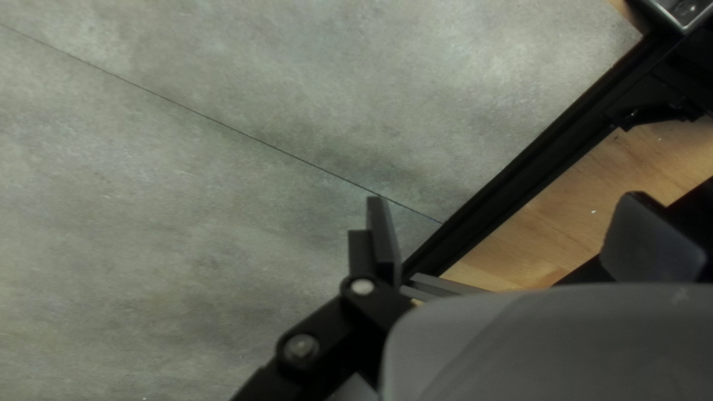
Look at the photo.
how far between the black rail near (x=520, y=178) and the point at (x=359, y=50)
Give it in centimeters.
About 14.0 centimeters apart.
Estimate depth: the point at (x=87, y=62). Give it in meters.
Around 0.197 meters.
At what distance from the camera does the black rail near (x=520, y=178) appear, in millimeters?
That's 268 millimeters.
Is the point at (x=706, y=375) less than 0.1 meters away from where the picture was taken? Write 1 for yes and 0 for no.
1
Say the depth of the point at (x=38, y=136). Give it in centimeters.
Maybe 22.1 centimeters.
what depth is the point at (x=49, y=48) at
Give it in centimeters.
I'd estimate 19.0 centimeters.
